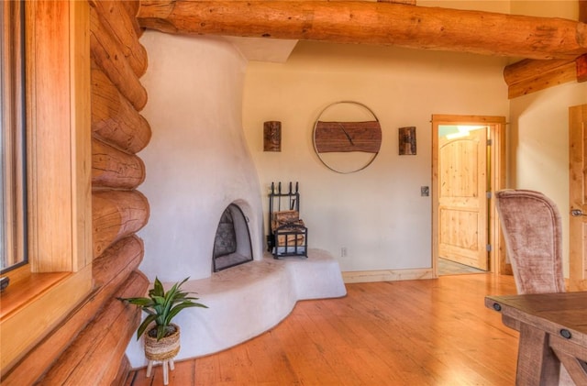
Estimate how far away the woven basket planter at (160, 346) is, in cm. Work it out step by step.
Opposite edges: (154, 325), (154, 361)
Physical span: about 20.9 cm
Span in the image = 361 - 325 = 36 px
Focal length: about 330 px
Depth = focal length * physical span / span in the image = 330 * 20.9 / 36 = 191.6 cm
